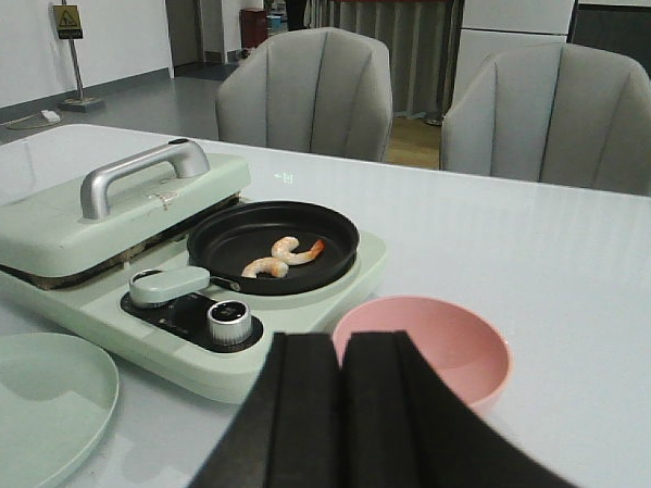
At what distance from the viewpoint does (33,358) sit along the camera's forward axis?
0.459 m

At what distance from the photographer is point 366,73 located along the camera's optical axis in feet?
4.227

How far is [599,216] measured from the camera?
0.755m

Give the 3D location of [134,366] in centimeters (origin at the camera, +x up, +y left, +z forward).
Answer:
(-10.4, 16.2, 46.0)

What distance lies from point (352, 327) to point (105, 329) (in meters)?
0.192

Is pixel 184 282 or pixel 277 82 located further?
pixel 277 82

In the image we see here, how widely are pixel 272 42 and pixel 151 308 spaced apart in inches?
43.75

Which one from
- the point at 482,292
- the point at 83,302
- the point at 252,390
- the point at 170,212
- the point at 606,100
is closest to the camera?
the point at 252,390

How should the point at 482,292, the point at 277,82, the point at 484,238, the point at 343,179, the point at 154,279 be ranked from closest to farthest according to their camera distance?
the point at 154,279 < the point at 482,292 < the point at 484,238 < the point at 343,179 < the point at 277,82

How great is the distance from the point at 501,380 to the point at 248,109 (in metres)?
1.144

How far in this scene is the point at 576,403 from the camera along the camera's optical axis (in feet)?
1.419

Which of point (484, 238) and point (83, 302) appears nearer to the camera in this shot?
point (83, 302)

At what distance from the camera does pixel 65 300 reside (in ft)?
1.467

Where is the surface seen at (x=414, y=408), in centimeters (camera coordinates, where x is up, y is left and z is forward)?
(-2.6, -1.4, 8.5)

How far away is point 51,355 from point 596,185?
1113 mm

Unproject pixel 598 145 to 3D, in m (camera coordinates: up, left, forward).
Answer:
(0.215, -0.592, 1.160)

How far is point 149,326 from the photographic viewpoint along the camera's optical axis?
0.413m

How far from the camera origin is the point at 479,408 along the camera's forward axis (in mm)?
348

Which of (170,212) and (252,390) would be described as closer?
(252,390)

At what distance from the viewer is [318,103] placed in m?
1.394

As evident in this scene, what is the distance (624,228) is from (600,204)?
0.258ft

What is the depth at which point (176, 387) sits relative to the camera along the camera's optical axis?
44.1cm

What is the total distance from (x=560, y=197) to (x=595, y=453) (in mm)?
506
